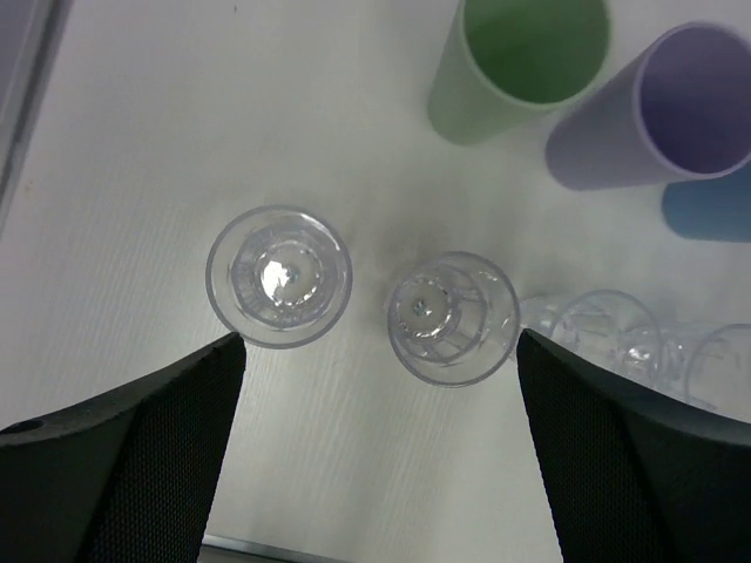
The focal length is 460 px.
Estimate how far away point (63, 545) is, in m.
0.069
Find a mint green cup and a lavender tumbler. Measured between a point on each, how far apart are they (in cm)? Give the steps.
Mint green cup: at (520, 59), depth ~ 31.6 cm
Lavender tumbler: at (669, 120), depth ~ 31.9 cm
Offset across the image ~ 11.3 cm
Depth offset = 31.9 - 31.6 = 0.3 cm
Total distance = sqrt(offset across the image**2 + depth offset**2) = sqrt(11.3**2 + 0.3**2) = 11.3 cm
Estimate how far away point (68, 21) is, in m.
0.328
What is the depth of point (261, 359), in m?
0.351
